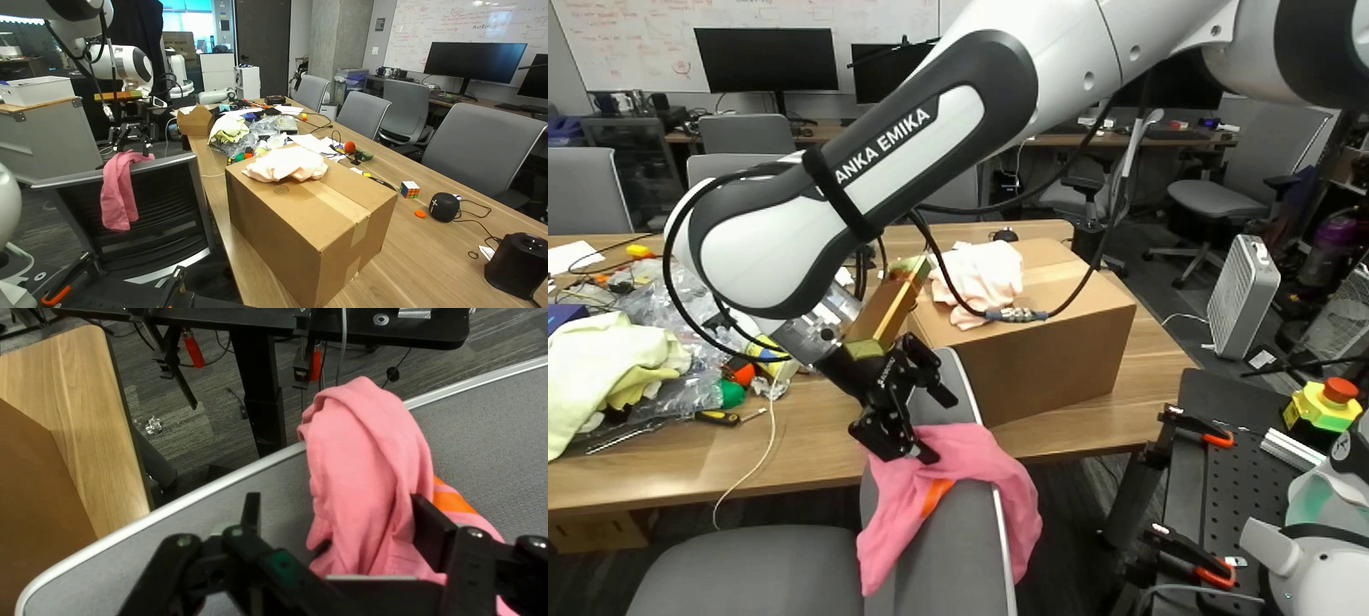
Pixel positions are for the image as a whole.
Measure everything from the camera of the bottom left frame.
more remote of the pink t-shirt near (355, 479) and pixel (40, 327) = pixel (40, 327)
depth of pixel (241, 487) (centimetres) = 18.8
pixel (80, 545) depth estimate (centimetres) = 47.8
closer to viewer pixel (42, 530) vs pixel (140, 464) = pixel (42, 530)
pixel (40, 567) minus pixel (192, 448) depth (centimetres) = -108.0
